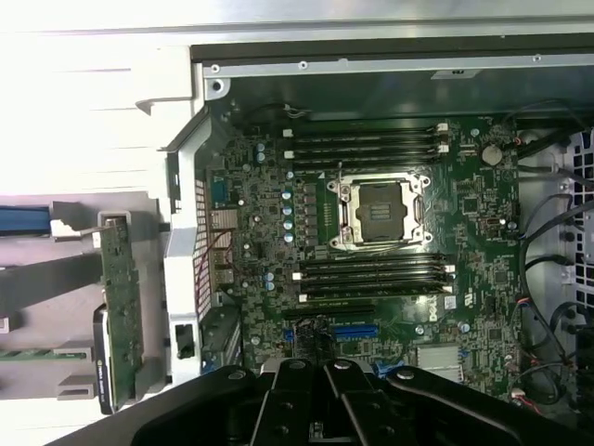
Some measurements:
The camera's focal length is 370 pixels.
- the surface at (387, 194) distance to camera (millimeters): 358
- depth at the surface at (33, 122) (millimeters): 368
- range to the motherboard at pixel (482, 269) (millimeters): 367
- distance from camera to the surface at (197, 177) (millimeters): 228
